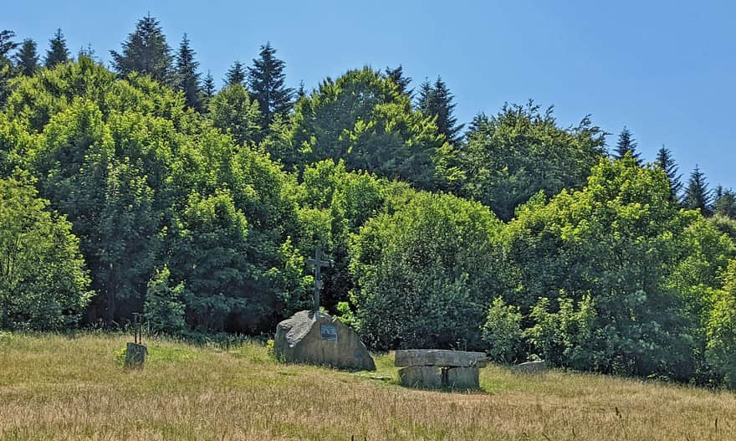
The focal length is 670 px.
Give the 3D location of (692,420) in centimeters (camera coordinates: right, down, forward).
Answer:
(669, 413, 1383)

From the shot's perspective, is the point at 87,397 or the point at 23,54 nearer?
the point at 87,397

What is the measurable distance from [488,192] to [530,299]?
1702 centimetres

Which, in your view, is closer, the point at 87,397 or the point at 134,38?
the point at 87,397

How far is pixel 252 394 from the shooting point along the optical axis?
14617 millimetres

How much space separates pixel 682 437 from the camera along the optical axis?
11375mm

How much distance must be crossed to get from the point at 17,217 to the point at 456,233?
64.2 ft

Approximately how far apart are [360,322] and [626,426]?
21.4 metres

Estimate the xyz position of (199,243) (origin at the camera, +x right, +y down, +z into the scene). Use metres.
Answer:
(-8.31, 1.11, 33.03)

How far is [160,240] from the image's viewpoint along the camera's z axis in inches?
1270

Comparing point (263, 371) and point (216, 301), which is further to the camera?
point (216, 301)

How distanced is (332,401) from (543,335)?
16.9 metres

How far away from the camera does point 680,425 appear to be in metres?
12.9

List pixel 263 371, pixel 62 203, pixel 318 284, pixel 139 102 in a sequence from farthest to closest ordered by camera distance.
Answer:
1. pixel 139 102
2. pixel 62 203
3. pixel 318 284
4. pixel 263 371

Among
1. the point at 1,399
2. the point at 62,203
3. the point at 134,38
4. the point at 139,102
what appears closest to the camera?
the point at 1,399

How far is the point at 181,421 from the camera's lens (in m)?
10.7

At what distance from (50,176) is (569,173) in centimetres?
3300

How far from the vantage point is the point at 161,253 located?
3297cm

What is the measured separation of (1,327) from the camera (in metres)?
26.6

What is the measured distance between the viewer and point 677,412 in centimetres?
1520

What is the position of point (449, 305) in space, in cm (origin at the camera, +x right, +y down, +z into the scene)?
(378, 395, 3103)

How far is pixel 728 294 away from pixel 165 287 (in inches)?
915

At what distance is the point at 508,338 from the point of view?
29031 millimetres
